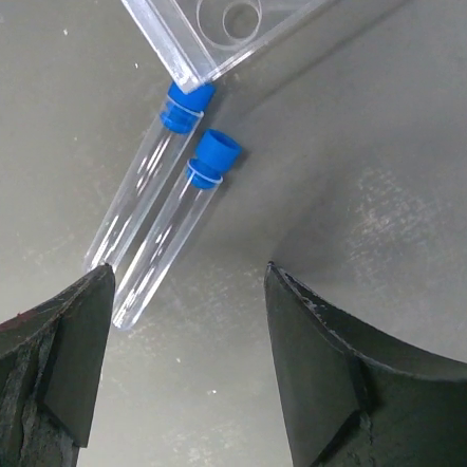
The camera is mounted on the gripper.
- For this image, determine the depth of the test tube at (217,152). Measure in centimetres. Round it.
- 13 cm
